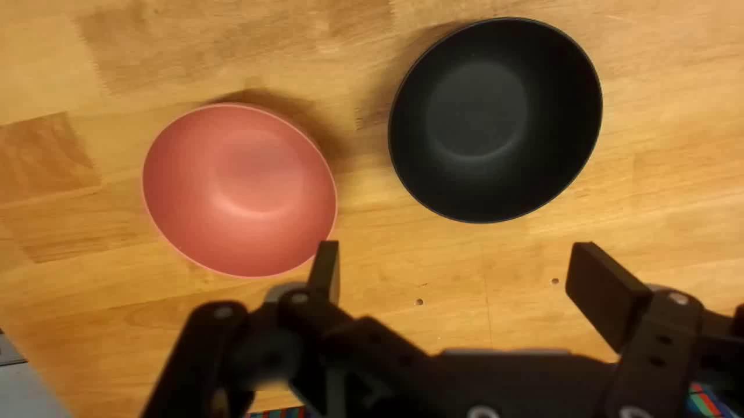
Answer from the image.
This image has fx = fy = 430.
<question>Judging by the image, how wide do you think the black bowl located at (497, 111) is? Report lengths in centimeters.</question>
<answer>The physical width of the black bowl located at (497, 111) comes out to 16.7 centimeters.</answer>
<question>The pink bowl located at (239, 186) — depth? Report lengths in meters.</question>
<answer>The pink bowl located at (239, 186) has a depth from the camera of 0.438 meters.</answer>
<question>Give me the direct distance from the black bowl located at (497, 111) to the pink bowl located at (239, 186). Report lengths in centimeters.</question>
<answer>The actual distance between the black bowl located at (497, 111) and the pink bowl located at (239, 186) is close to 26.5 centimeters.</answer>
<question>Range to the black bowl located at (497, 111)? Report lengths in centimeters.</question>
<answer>The depth of the black bowl located at (497, 111) is 39.7 centimeters.</answer>
